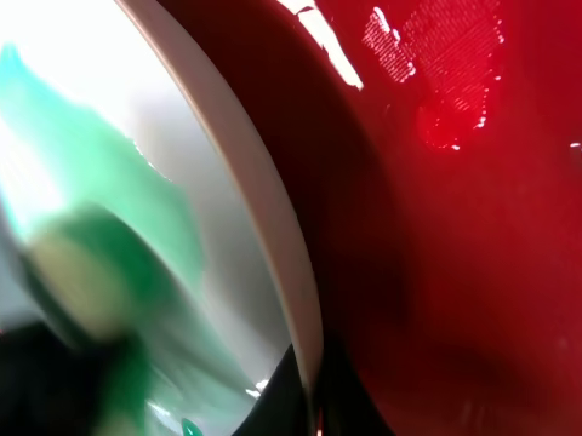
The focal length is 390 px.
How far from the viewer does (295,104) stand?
7.8 cm

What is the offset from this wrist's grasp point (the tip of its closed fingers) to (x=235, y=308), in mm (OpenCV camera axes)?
(-20, -10, 13)

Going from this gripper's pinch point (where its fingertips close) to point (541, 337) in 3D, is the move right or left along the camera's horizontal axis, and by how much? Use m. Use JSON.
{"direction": "right", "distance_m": 0.037}

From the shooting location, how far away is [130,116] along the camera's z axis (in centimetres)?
10.6

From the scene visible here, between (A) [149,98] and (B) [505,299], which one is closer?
(B) [505,299]

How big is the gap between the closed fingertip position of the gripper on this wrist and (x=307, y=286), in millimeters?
21

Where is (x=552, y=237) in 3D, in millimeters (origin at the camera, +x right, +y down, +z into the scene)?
(41, 3, 59)

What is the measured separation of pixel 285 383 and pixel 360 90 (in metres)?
0.054

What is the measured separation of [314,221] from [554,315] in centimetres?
4.7

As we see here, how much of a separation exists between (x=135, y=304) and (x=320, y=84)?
96 millimetres

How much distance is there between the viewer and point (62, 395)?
4.82 inches

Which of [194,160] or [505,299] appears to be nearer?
[505,299]

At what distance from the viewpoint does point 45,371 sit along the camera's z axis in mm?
119

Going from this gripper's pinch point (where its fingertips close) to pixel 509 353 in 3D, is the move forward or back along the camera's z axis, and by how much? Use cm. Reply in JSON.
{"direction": "back", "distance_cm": 2.6}

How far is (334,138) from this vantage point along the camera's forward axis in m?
0.075

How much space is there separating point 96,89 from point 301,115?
65 mm

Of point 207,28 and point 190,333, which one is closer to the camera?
point 207,28

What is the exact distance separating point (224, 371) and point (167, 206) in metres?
0.052

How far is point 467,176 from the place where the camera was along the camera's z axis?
0.063m

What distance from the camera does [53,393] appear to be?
0.395 feet

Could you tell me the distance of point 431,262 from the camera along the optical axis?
0.237 ft

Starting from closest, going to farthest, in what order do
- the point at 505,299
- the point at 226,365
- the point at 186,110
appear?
the point at 505,299, the point at 186,110, the point at 226,365

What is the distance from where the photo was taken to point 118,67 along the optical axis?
0.102m

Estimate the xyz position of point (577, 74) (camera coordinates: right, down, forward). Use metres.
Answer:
(0.039, -0.019, 0.050)

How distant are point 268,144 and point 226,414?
9.0 centimetres

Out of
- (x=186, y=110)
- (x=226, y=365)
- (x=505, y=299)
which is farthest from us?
(x=226, y=365)

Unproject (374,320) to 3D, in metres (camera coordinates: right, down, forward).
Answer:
(0.018, 0.022, 0.085)
